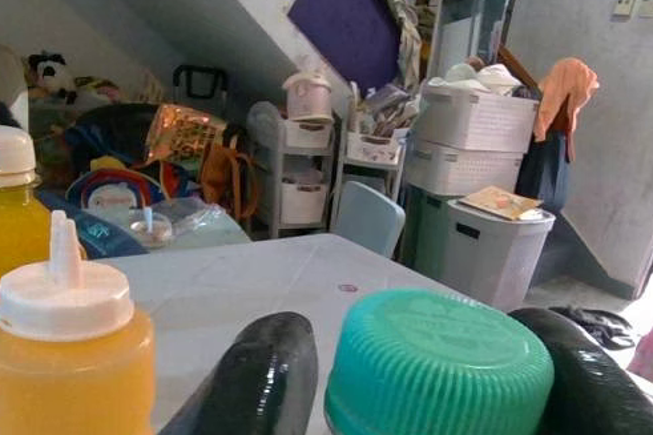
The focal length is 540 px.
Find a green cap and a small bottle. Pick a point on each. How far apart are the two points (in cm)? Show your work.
Green cap: at (440, 379), depth ~ 6.8 cm
Small bottle: at (63, 351), depth ~ 16.5 cm
Gap across the image ~ 10.2 cm
Depth gap = 16.5 - 6.8 = 9.7 cm
Distance = sqrt(gap across the image**2 + depth gap**2) = sqrt(10.2**2 + 9.7**2) = 14.1 cm
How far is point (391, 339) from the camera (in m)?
0.074
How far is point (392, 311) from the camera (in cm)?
8.3
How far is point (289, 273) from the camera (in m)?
0.656
